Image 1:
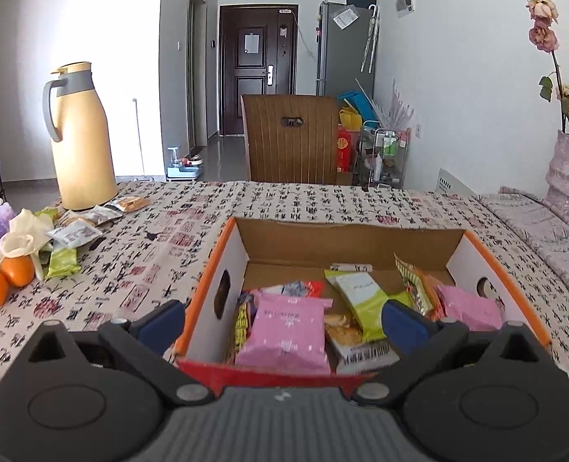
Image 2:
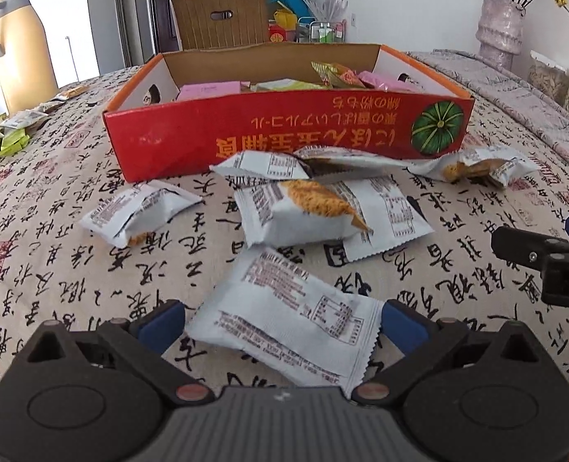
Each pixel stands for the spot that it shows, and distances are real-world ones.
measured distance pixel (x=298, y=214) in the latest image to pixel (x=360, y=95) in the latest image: 120 millimeters
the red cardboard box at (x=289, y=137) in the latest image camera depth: 238 millimeters
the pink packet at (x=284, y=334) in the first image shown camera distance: 243 millimeters
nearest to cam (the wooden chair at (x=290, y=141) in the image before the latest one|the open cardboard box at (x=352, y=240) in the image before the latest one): the open cardboard box
